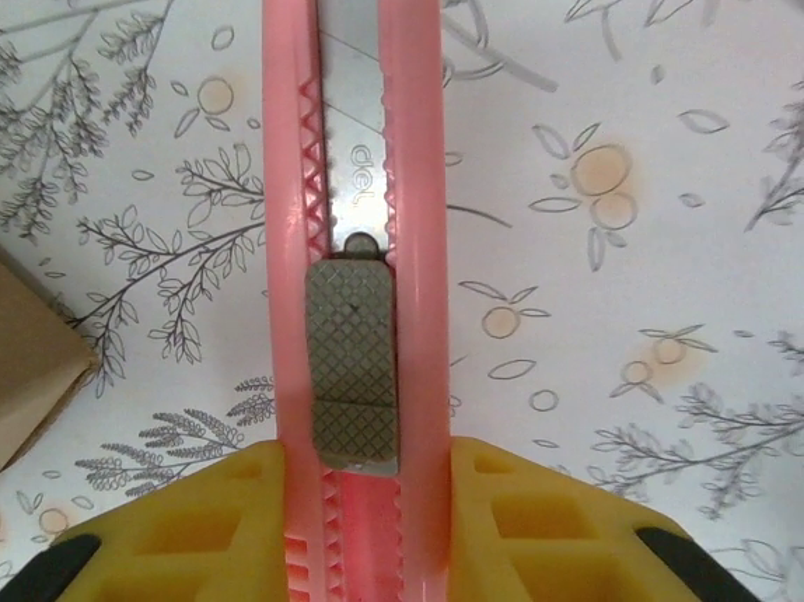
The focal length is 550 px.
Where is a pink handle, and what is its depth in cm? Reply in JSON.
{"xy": [335, 510], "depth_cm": 9.0}
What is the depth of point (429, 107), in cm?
7.4
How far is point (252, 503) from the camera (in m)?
0.072
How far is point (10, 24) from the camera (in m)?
0.139
